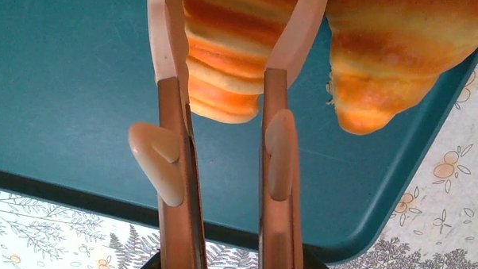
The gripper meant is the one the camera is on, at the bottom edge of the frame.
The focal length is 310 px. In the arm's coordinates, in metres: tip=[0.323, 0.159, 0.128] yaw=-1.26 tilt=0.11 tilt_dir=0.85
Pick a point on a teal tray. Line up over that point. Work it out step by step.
Teal tray: pixel (62, 82)
Spot straight below the gripper: (239, 146)
Gap right in the picture ≈ -0.110 m
Gap up in the picture ≈ 0.043 m
Picture right, in the arm's axes = (cos(yaw), sin(yaw)) = (cos(-1.26), sin(-1.26)) = (0.306, -0.952)
Picture up, in the arm's axes = (-sin(yaw), cos(yaw)) = (0.952, 0.306)
Move = gap right × picture right + gap up × picture up = -0.110 × (0.306, -0.952) + 0.043 × (0.952, 0.306) = (0.007, 0.118) m
Target = tip + move = (0.323, 0.159) + (0.007, 0.118) = (0.330, 0.277) m
Length of the move = √(0.007² + 0.118²) = 0.118 m
Lined up already (within 0.02 m)? 0.118 ≥ 0.02, so no
